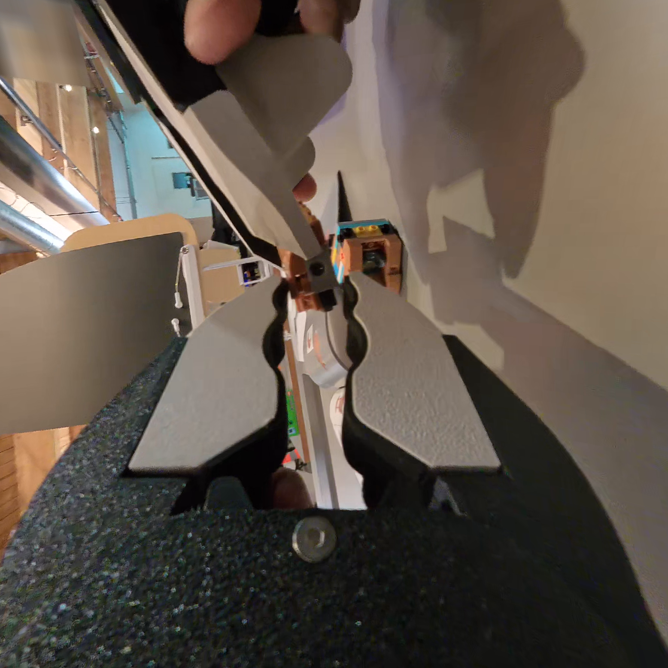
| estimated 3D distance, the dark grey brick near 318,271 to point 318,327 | 6.0 in. |
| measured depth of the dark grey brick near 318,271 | 4.8 in. |
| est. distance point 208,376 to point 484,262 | 4.5 in. |
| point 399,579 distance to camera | 1.9 in. |
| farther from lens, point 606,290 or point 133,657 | Point 606,290. |
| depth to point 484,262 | 5.5 in. |
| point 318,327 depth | 10.8 in. |
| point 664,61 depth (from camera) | 3.0 in. |
